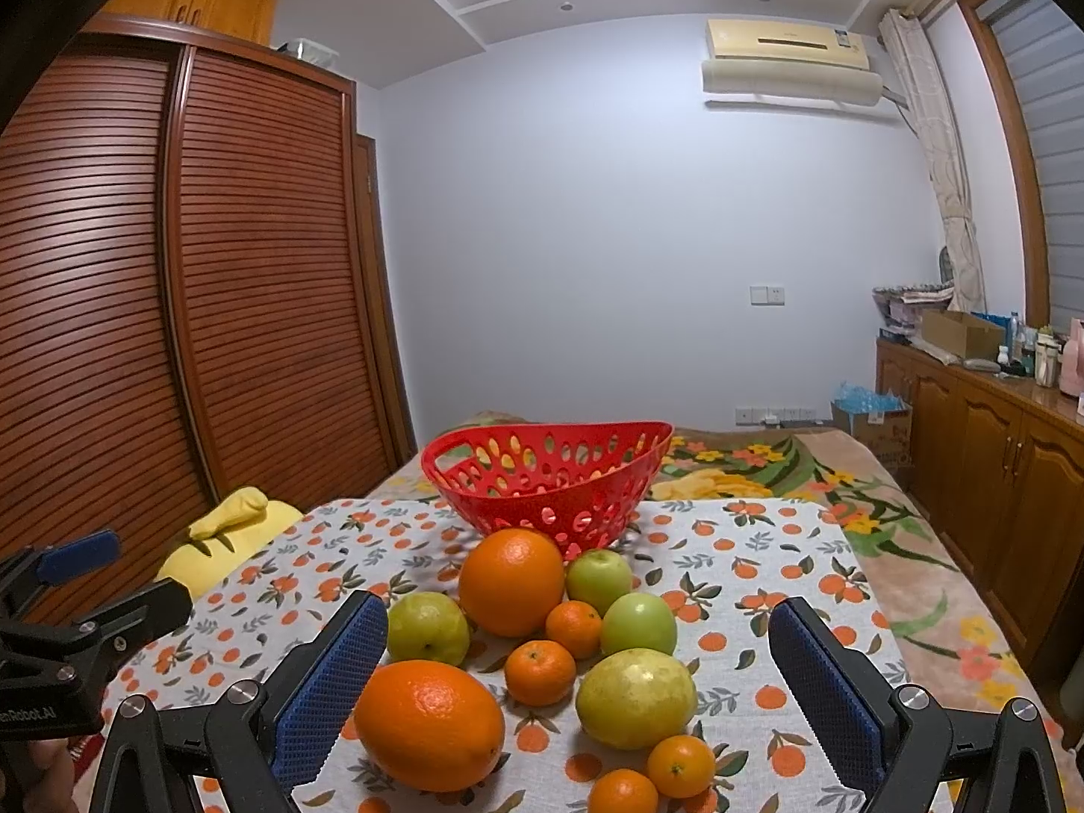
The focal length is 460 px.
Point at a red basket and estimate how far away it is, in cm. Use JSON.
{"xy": [575, 505], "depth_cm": 35.7}
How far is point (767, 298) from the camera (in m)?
1.996
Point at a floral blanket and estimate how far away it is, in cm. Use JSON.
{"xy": [953, 647], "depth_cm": 48.8}
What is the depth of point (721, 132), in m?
1.705
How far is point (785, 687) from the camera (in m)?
0.251
